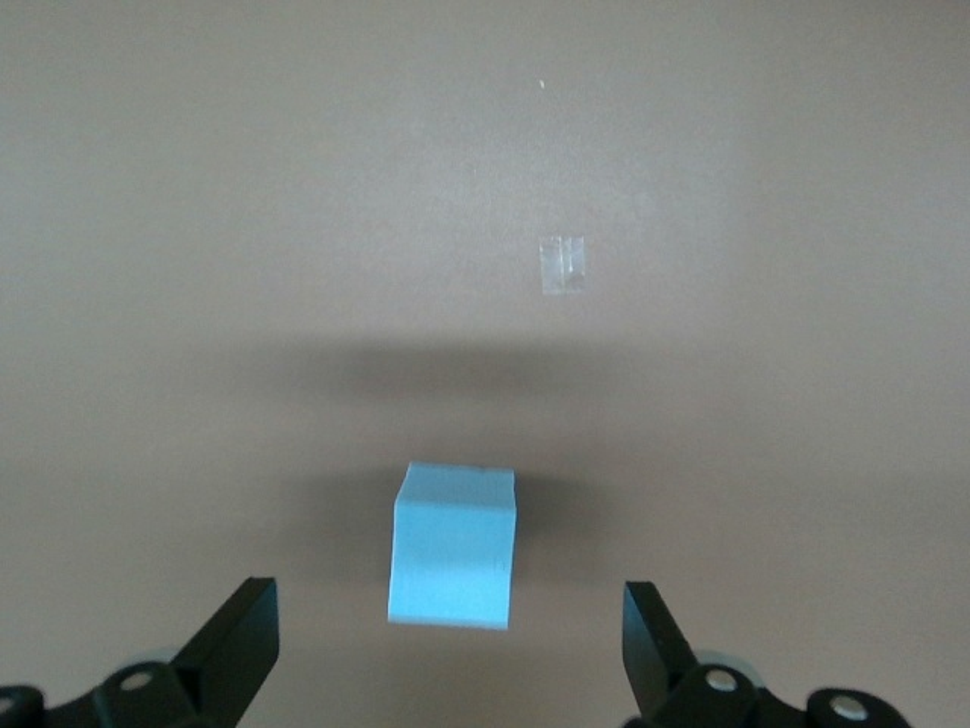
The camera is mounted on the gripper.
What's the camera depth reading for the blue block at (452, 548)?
~274 mm
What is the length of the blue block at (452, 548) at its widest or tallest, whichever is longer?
~82 mm
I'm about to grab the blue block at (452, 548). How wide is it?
~58 mm
